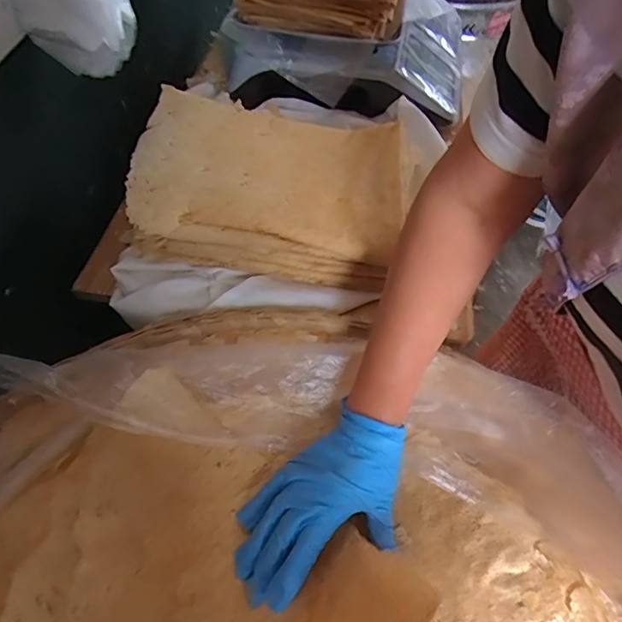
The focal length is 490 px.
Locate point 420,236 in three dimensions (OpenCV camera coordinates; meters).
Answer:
(0.092, -0.063, 0.410)

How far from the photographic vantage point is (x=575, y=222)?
27.8 cm

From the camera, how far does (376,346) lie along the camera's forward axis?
0.442 m

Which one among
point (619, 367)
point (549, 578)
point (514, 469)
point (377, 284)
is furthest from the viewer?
point (377, 284)

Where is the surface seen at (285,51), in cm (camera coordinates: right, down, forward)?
(-3.4, -35.7, 67.2)

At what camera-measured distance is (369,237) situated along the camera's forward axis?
520 mm

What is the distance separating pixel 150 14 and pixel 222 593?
0.928 meters

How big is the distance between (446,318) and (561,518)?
0.207 meters

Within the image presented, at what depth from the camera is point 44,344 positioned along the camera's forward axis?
2.021ft

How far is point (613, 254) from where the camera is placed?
10.09 inches

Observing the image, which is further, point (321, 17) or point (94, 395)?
point (321, 17)

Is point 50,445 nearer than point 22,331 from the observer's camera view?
Yes

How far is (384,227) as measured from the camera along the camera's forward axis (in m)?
0.522

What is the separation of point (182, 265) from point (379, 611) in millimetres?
383

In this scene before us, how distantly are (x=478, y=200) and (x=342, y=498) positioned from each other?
0.867 ft

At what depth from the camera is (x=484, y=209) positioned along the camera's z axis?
376 millimetres

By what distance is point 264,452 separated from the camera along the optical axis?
1.551 feet

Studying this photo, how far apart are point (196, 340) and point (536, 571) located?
0.374 meters

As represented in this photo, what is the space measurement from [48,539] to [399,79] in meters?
0.669

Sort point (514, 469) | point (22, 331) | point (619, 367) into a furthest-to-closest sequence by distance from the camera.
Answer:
point (22, 331) > point (514, 469) > point (619, 367)

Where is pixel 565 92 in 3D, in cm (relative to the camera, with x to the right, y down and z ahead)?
(13.2, -11.3, 24.8)

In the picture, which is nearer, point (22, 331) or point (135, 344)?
point (135, 344)

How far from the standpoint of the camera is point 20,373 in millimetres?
400
